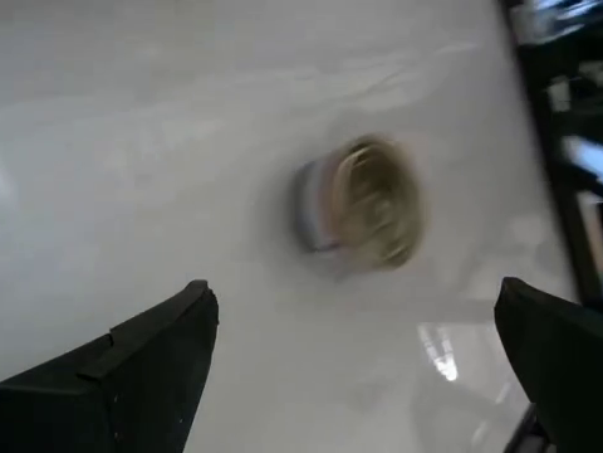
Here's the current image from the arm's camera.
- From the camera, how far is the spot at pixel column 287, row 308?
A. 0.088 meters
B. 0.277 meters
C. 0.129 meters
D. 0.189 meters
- B
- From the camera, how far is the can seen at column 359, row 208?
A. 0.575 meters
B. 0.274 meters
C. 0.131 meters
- B
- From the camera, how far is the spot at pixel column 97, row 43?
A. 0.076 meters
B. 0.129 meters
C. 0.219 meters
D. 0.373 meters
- C
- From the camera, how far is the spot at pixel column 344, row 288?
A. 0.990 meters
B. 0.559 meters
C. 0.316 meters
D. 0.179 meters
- C
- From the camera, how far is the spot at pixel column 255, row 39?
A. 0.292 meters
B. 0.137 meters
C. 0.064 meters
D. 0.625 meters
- A
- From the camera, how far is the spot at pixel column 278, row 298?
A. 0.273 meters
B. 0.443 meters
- A
